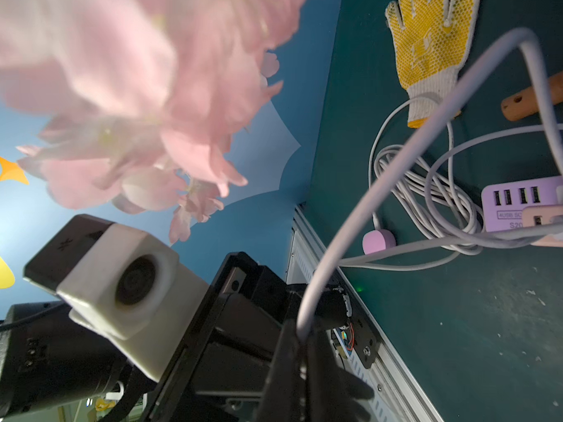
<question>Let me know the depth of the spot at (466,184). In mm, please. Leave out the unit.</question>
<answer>308</answer>
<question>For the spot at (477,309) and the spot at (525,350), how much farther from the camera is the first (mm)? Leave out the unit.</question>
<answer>42</answer>
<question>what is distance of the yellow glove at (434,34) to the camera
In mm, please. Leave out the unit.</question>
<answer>319</answer>
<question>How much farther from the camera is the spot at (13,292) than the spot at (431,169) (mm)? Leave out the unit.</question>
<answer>357</answer>
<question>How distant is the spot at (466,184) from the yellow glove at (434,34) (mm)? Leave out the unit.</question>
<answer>180</answer>
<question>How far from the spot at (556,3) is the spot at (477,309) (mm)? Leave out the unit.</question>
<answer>287</answer>
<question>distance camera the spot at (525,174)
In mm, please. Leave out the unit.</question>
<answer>249</answer>
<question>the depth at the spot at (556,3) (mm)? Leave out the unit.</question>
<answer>214</answer>
